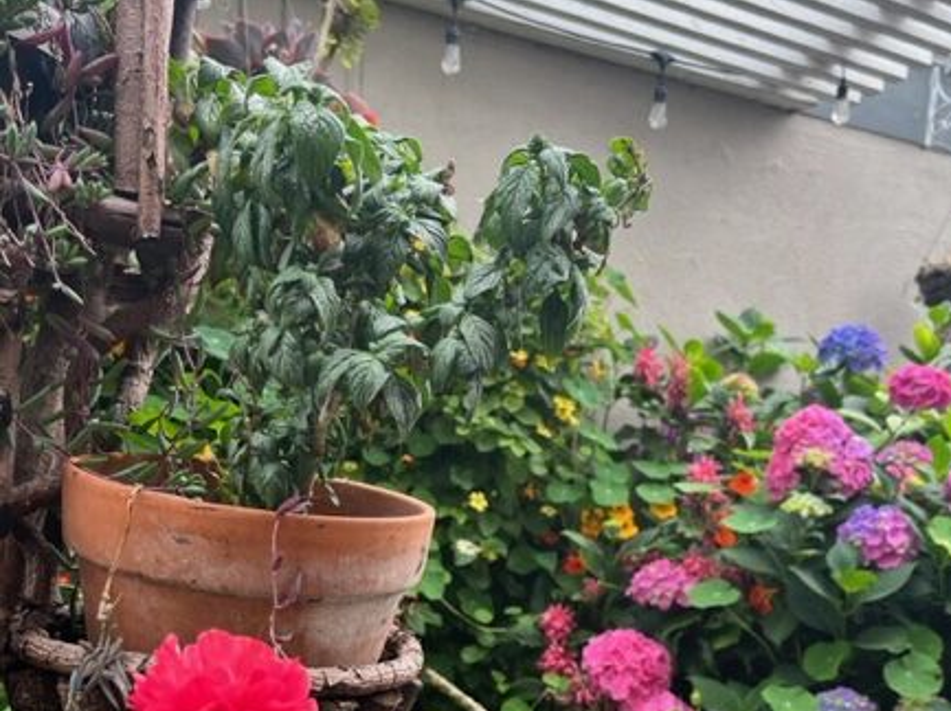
The distance from the camera to the terracotta pot @ (247, 565) comes out to 118.2 centimetres.
The range from the camera to pixel (811, 150) is 425.1 centimetres.
The nearer to the camera, of the terracotta pot rim and pixel (767, 554), is the terracotta pot rim.
The photo places the green leafy plant in pot @ (319, 363) at a depth of 116.1 centimetres.
The photo places pixel (912, 229) at a depth of 450.6 centimetres.
Looking through the camera, pixel (233, 192) is about 116.0 centimetres away.
The terracotta pot @ (247, 565) and the terracotta pot rim @ (258, 512) are 3.7 centimetres apart.
The green leafy plant in pot @ (319, 363) and pixel (912, 229) sit about 361.0 centimetres from each other.
